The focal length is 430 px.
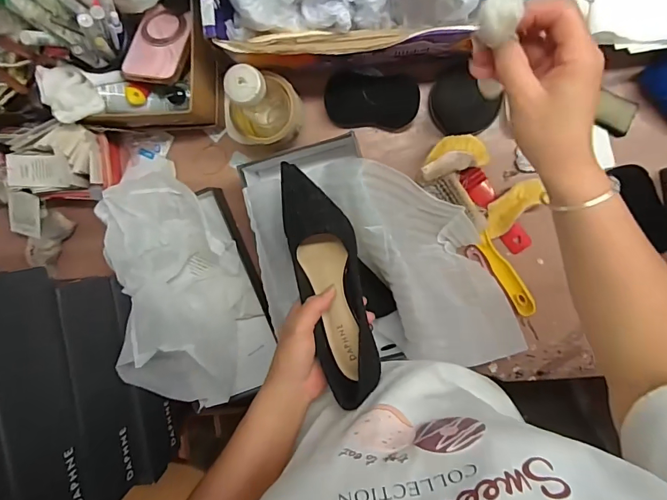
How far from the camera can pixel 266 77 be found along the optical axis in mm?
513

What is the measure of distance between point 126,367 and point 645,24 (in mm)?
746

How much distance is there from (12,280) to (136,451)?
30.2 centimetres

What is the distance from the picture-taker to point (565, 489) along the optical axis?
0.258 m

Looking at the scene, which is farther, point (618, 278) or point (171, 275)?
point (171, 275)

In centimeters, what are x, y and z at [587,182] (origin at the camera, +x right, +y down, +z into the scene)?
(19.6, -5.2, 32.7)

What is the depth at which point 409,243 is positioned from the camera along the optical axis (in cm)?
53.7

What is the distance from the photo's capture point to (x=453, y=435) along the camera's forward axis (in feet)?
1.019

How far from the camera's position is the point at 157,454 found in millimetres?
622

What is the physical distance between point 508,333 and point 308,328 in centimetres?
26.7

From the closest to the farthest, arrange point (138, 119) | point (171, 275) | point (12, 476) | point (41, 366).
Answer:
1. point (12, 476)
2. point (41, 366)
3. point (138, 119)
4. point (171, 275)

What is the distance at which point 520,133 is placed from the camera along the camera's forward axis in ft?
1.062

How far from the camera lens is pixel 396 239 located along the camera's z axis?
0.524m

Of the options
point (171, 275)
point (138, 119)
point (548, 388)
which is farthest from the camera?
point (548, 388)

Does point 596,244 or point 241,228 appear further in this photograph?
point 241,228

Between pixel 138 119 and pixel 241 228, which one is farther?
pixel 241 228

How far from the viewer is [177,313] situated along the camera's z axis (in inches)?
23.11

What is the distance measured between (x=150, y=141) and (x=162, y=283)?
0.210m

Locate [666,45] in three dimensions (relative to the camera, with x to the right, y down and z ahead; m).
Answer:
(0.355, -0.218, 0.451)

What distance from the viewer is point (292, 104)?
537 mm

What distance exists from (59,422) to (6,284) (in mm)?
165

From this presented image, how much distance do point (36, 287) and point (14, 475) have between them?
184 millimetres

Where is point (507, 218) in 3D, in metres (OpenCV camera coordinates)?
(0.235, -0.042, 0.572)
